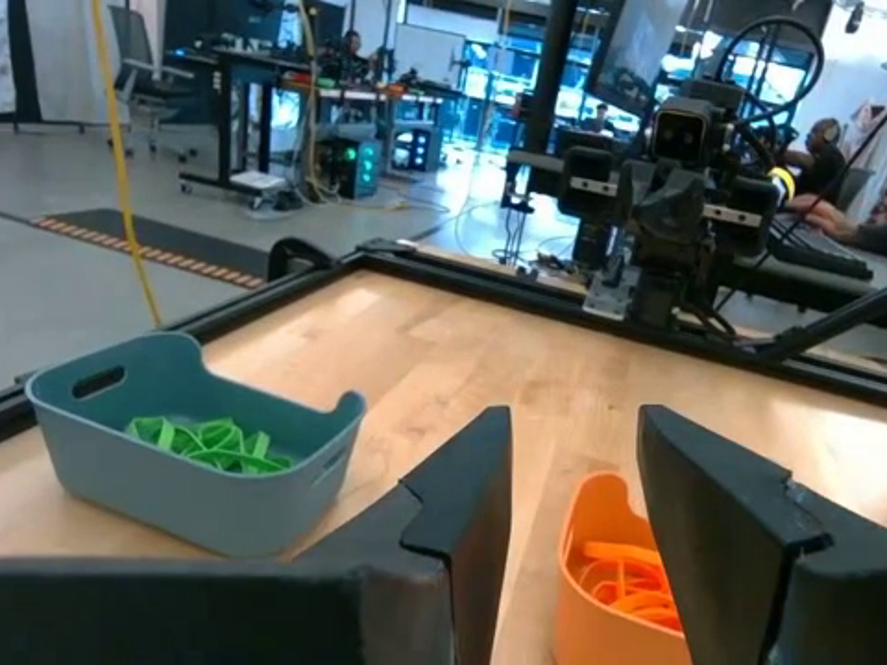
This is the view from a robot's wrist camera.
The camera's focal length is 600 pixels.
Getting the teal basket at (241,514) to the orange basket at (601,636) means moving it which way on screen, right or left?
Right.
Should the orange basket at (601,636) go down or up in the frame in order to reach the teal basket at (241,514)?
Up.
